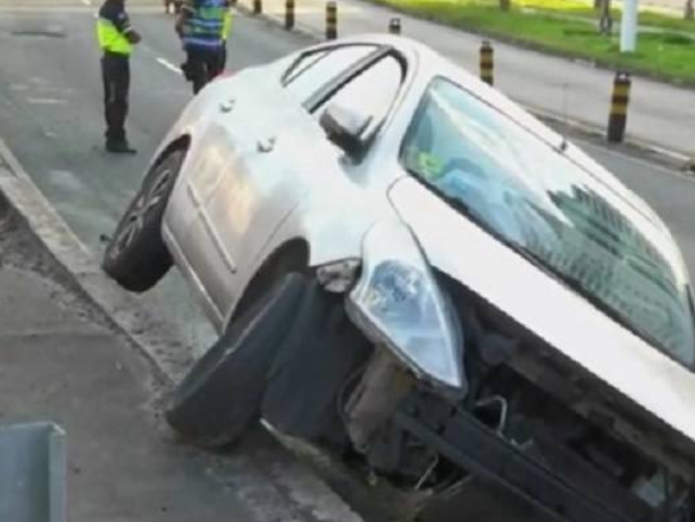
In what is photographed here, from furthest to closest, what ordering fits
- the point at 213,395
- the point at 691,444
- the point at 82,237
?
the point at 82,237 → the point at 213,395 → the point at 691,444

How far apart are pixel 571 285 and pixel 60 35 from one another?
81.9ft

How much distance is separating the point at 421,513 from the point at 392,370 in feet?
3.72

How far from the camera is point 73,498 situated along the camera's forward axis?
5.81m

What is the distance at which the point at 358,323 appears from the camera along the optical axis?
5.22m

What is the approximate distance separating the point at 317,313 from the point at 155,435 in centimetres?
122

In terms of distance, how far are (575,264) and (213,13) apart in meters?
11.4

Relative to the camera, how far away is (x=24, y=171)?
14044mm

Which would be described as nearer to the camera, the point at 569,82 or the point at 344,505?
the point at 344,505

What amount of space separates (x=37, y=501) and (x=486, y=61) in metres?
19.8

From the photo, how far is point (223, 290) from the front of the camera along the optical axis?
671 centimetres

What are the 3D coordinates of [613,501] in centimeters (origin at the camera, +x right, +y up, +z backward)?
(85, -77, -524)

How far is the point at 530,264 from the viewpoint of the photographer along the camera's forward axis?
5563mm

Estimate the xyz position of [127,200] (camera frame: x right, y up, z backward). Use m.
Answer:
(-1.74, 0.48, -13.06)

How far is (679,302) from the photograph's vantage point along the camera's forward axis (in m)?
5.99

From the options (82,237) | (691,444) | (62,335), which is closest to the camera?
(691,444)

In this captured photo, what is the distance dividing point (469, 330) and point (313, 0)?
39.1 metres

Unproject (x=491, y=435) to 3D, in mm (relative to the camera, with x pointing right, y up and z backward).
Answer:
(446, -539, -5088)

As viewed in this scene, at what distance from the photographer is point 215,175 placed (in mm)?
7232

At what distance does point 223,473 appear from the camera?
608cm

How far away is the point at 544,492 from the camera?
5.09 metres

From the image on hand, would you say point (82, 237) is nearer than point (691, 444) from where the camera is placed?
No

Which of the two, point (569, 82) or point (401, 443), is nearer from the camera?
point (401, 443)
